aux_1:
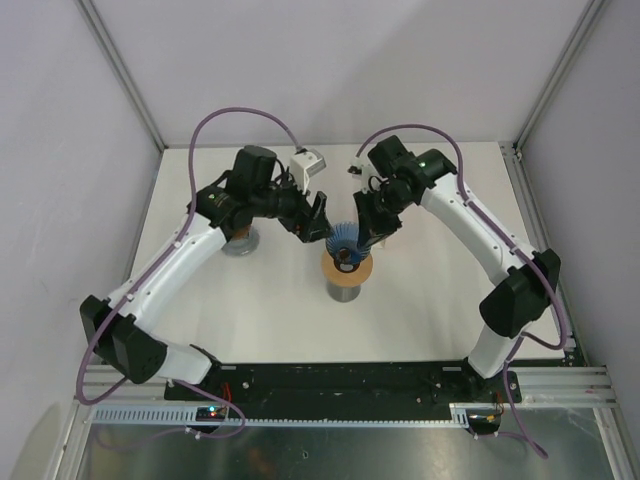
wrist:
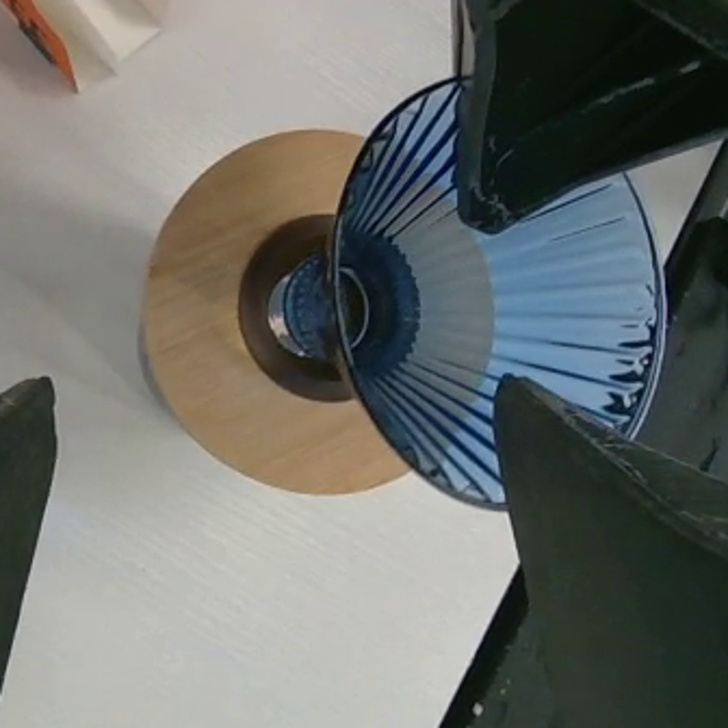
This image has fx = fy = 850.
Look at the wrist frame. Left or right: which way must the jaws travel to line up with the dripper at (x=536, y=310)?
right
